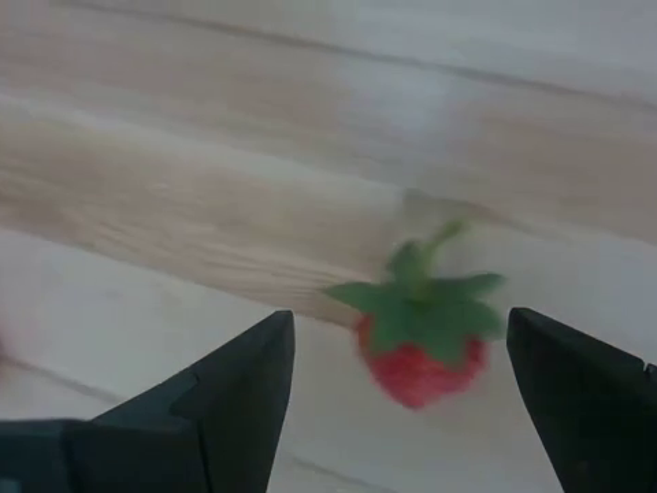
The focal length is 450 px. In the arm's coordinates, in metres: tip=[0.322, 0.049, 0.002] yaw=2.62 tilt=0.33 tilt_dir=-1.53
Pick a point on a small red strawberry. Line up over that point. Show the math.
Small red strawberry: pixel (420, 343)
Going straight down, the gripper lands at: (403, 324)
Gap right in the picture ~ 0.005 m
Gap up in the picture ~ -0.001 m
Picture right, in the arm's axes = (cos(yaw), sin(yaw)) = (cos(2.62), sin(2.62)) = (-0.867, 0.498)
Picture up, in the arm's axes = (-sin(yaw), cos(yaw)) = (-0.498, -0.867)
Move = gap right * picture right + gap up * picture up = 0.005 * (-0.867, 0.498) + (-0.001) * (-0.498, -0.867) = (-0.004, 0.003) m
Target = tip + move = (0.322, 0.049) + (-0.004, 0.003) = (0.318, 0.052) m
Distance to move = sqrt((-0.004)**2 + 0.003**2) = 0.005 m
Lined up before moving (within 0.02 m)? 0.005 < 0.02, so yes
